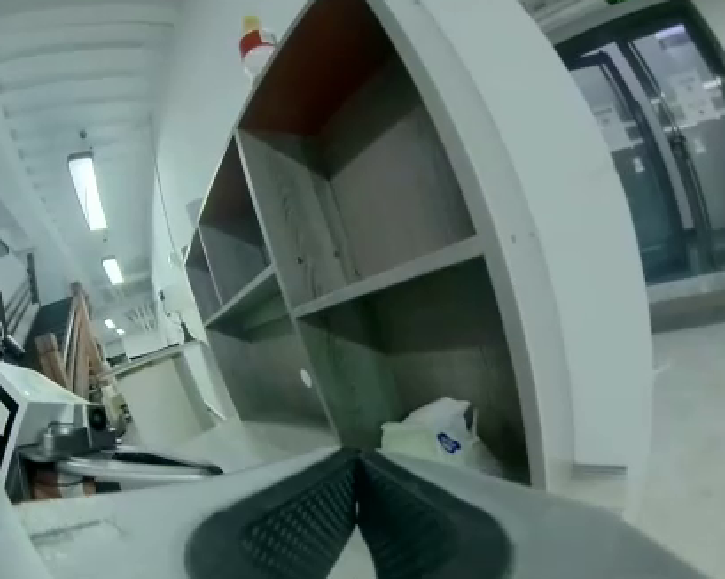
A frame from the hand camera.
Q: Say the depth of pixel column 459, row 383. Report lengths in centimetres. No need to be exact.
A: 32
Q: Say the depth of pixel column 500, row 248. Report lengths in centimetres. No need to be exact.
A: 14
Q: Say the depth of pixel column 142, row 188. Report lengths in centimetres. No need to be exact.
A: 237
